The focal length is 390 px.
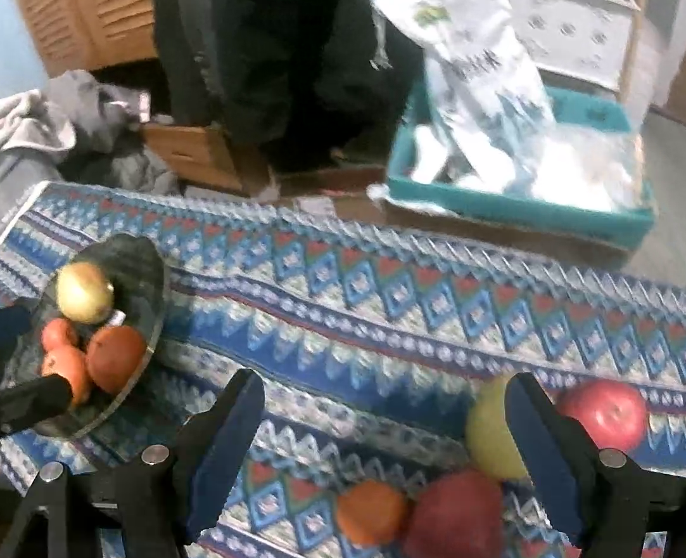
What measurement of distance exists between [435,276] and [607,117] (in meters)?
0.463

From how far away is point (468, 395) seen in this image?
0.294 metres

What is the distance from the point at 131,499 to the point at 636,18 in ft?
2.376

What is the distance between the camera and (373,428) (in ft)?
0.953

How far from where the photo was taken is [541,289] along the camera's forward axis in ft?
1.018

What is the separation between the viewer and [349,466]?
0.903ft

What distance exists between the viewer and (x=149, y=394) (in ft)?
1.067

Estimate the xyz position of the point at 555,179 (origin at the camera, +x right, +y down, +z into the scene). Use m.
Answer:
(0.264, -0.126, 0.427)

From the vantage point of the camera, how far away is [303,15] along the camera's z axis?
47.0 centimetres

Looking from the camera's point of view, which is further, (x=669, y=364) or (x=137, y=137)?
(x=137, y=137)

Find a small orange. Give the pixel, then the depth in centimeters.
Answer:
[370, 510], 22.0 centimeters

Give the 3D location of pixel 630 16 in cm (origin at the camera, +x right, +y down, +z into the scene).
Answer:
(42.5, -40.6, 37.2)

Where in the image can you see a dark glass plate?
(143,259)

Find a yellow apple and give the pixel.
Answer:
(84, 290)

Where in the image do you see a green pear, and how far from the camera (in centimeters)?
[490, 434], 23.0 centimeters

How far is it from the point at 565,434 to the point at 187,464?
8.5cm

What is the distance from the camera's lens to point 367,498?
22.7cm

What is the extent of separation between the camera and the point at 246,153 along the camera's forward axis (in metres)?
0.905

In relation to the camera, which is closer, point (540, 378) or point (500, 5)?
point (540, 378)

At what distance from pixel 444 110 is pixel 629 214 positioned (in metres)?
0.274

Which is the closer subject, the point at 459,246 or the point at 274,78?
the point at 459,246
